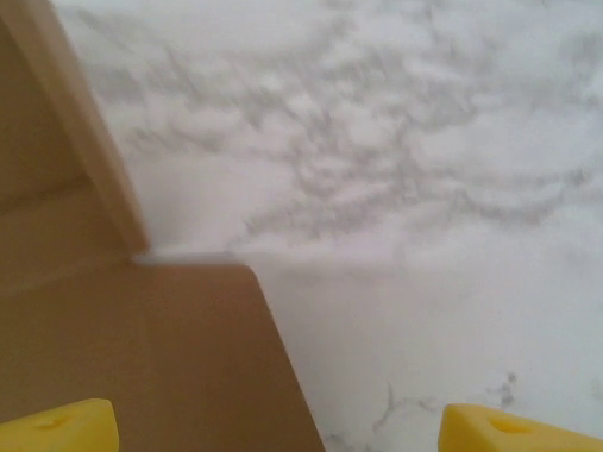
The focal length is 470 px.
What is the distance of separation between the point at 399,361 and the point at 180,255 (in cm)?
11.1

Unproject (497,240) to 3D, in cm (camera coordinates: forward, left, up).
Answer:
(24.1, -9.9, -0.8)

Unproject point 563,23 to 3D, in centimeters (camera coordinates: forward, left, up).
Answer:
(35.6, -19.0, 14.8)

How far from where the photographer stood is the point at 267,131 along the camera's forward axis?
27.0 cm

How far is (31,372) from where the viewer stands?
181mm

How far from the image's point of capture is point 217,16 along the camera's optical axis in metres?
0.330

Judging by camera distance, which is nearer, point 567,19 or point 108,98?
point 108,98

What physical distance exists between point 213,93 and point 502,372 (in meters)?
0.217

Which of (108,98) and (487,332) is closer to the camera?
(487,332)

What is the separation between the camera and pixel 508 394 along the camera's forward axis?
0.197 metres

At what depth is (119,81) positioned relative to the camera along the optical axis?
11.22 inches

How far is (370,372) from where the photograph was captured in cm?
19.7

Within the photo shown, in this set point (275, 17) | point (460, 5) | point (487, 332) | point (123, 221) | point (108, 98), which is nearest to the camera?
point (123, 221)

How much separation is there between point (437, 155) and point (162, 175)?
15.3 cm

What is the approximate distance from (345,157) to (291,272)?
0.080 meters

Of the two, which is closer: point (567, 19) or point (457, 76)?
point (457, 76)

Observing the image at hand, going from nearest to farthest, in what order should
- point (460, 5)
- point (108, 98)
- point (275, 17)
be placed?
point (108, 98) < point (275, 17) < point (460, 5)

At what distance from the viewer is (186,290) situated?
208 millimetres

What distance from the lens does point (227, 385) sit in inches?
7.31

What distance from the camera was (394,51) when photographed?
321 millimetres

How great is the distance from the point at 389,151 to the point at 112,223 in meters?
0.155

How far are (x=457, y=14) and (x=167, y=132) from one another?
9.13 inches

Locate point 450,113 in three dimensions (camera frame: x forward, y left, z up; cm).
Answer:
(29.2, -9.0, 6.8)
